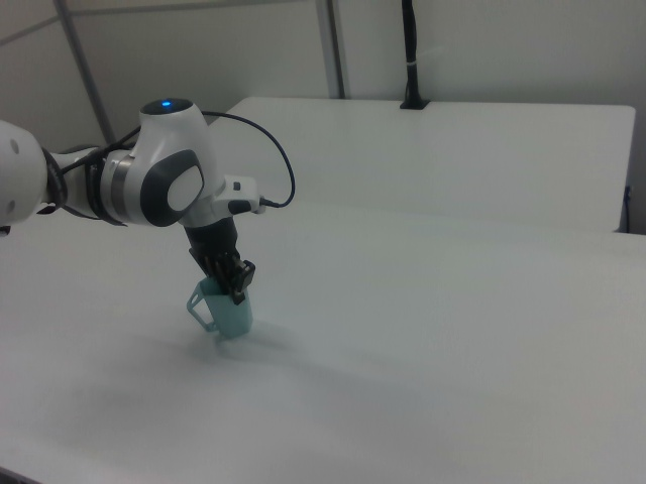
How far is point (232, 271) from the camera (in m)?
0.98
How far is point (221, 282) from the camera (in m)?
1.02
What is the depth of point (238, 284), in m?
0.97
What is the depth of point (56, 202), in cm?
77.3
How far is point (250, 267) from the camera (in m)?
0.94
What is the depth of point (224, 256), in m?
0.94
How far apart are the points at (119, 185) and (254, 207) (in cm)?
20.2
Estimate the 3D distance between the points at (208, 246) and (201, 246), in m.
0.01
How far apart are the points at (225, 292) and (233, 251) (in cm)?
11.6
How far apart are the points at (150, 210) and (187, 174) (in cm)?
6.6
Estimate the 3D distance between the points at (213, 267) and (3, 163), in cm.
46.8
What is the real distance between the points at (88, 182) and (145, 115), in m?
0.11
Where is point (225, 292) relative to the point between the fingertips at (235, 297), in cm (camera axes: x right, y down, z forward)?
-1.6, -0.9, -0.4
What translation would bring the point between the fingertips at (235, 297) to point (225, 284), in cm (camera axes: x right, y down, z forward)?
-1.6, -2.3, -1.0
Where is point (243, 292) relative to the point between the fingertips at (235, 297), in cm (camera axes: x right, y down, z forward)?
1.7, -1.1, -2.5
